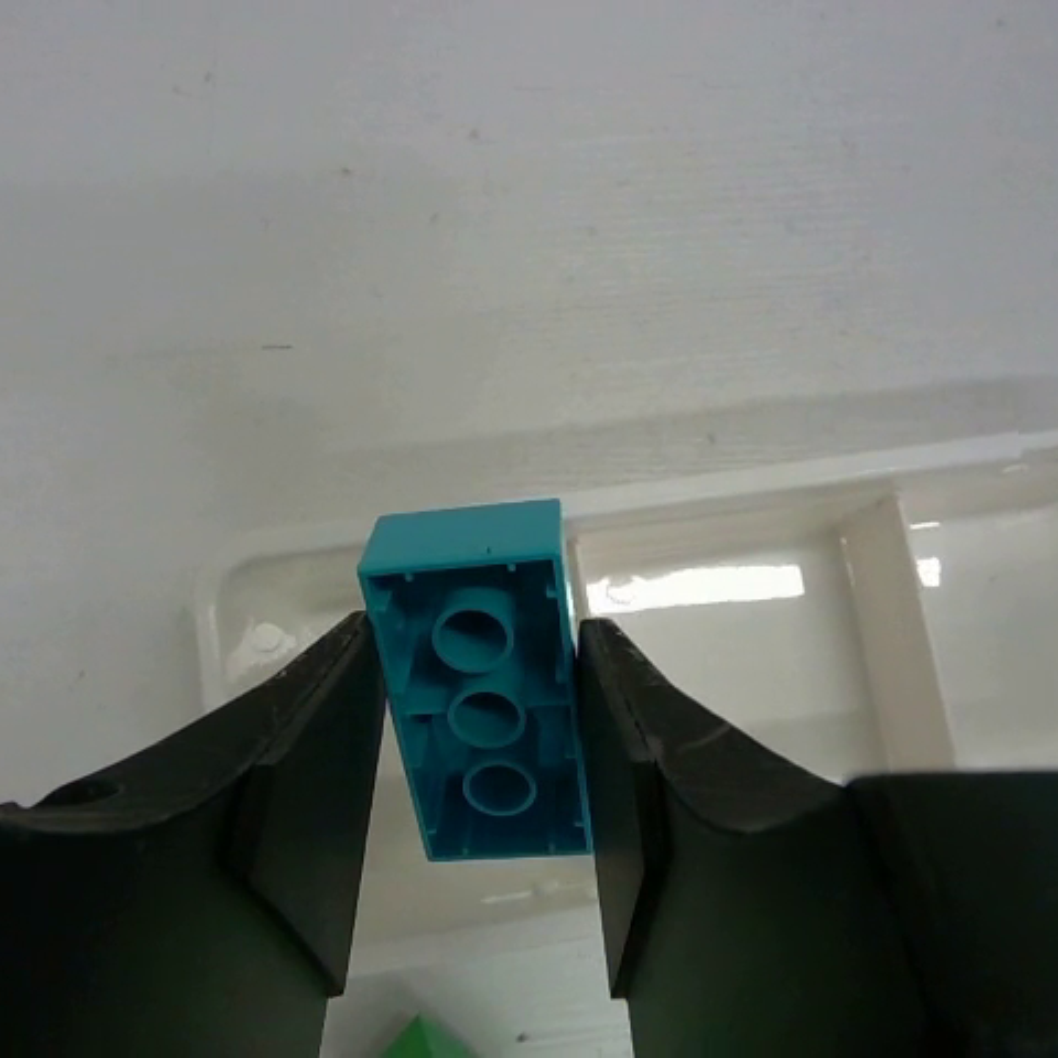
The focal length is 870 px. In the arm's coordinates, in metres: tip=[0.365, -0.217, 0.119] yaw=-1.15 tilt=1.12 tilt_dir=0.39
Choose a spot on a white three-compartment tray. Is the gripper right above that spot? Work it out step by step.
White three-compartment tray: pixel (997, 600)
Going straight down, the gripper lands at: (495, 635)
Offset right in the image ≈ 0.155 m
Offset up in the image ≈ 0.023 m
Image right, in the arm's axes = (cos(yaw), sin(yaw)) = (cos(-1.15), sin(-1.15)) = (0.408, -0.913)
Image up, in the arm's axes = (-sin(yaw), cos(yaw)) = (0.913, 0.408)
Move = offset right × image right + offset up × image up = 0.155 × (0.408, -0.913) + 0.023 × (0.913, 0.408) = (0.084, -0.132) m
Goal = tip + move = (0.365, -0.217) + (0.084, -0.132) = (0.449, -0.349) m
Length of the move = √(0.084² + (-0.132)²) = 0.156 m
Lined up (within 0.02 m)? 0.156 ≥ 0.02, so no
